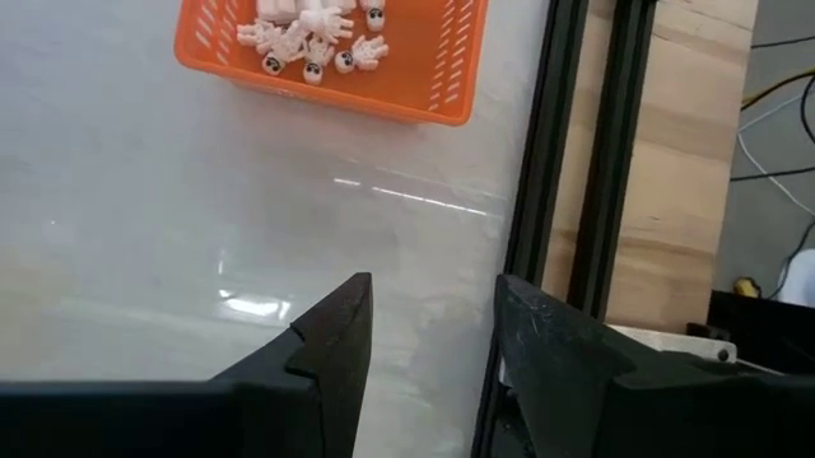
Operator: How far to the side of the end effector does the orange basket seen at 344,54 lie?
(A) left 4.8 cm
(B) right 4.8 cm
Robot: A
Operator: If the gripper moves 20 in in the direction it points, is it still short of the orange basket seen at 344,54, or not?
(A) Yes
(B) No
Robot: B
